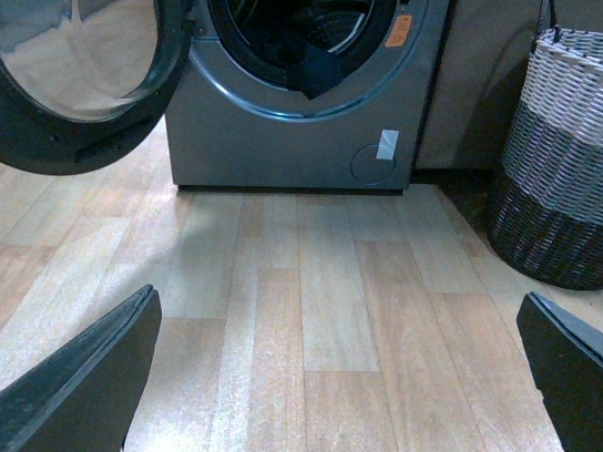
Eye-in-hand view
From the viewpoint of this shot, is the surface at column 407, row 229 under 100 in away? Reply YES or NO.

YES

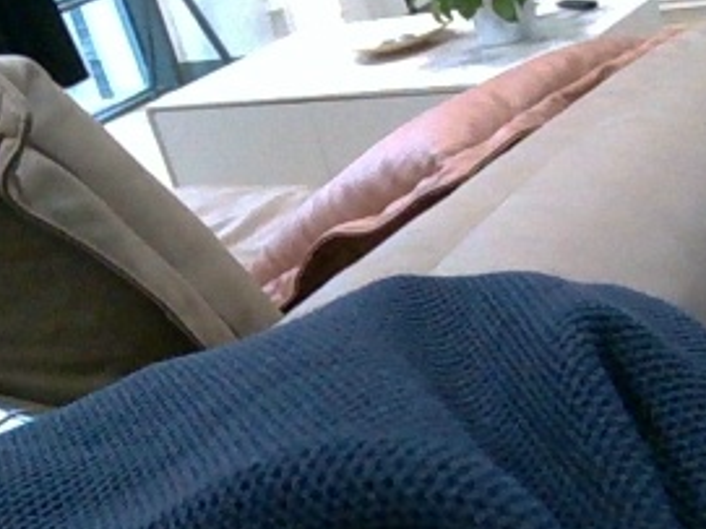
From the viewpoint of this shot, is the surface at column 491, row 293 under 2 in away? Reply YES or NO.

NO

